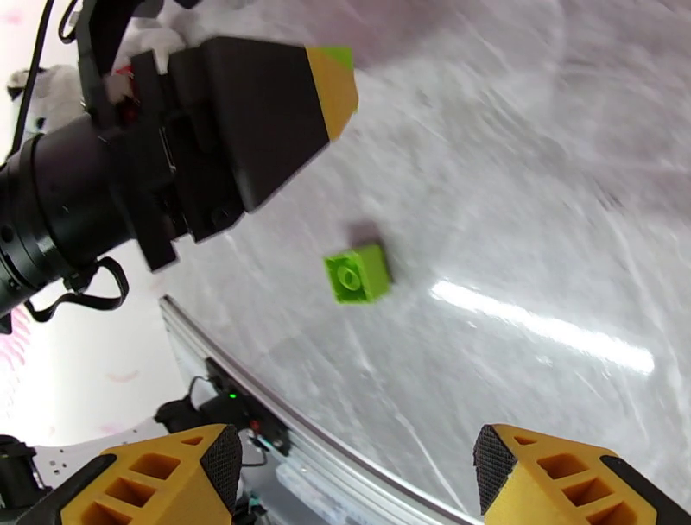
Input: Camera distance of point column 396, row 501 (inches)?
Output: 12.4
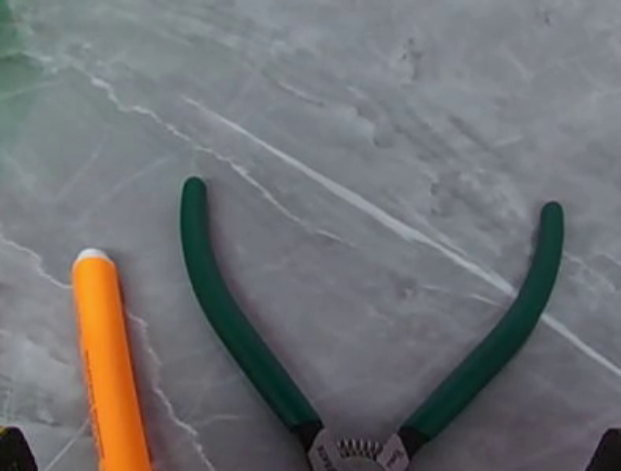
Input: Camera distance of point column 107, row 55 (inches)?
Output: 12.1
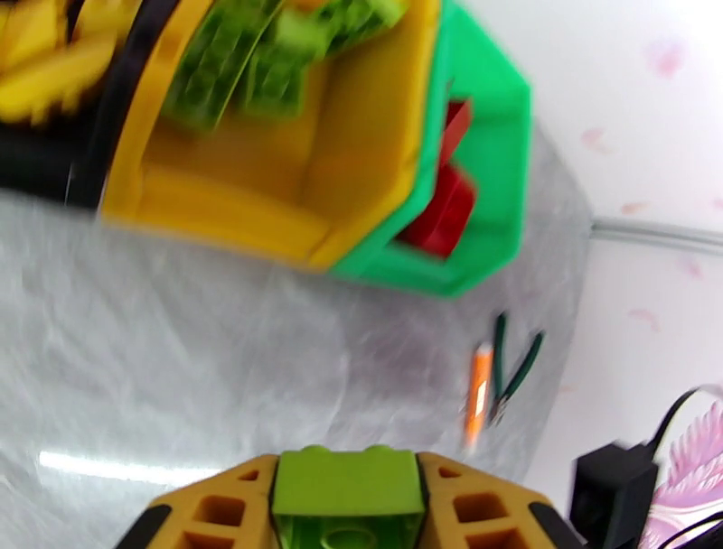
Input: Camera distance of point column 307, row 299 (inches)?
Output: 9.3
